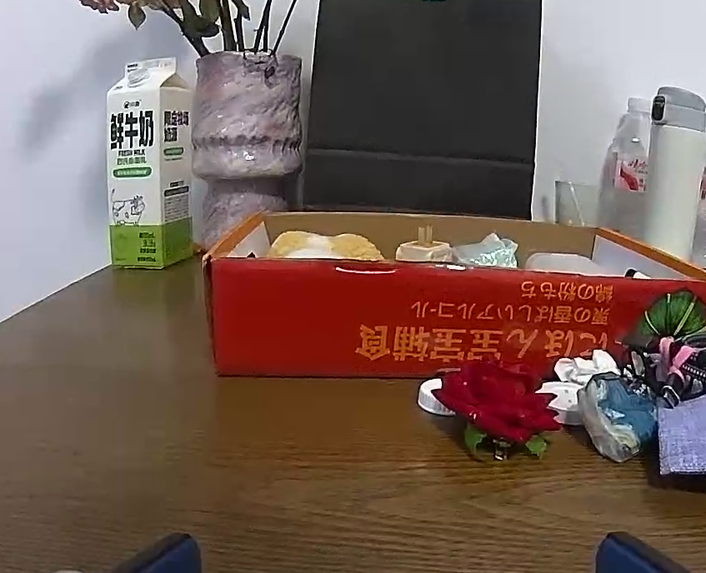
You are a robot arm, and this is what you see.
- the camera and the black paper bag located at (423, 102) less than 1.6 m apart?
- yes
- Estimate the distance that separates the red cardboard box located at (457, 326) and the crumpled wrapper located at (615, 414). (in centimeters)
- about 11.3 cm
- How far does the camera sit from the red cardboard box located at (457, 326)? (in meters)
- about 0.365 m
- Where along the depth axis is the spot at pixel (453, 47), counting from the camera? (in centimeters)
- about 66.4 cm
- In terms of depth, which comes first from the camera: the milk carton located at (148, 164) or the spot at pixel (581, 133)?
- the milk carton located at (148, 164)
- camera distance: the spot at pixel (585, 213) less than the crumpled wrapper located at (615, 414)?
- no
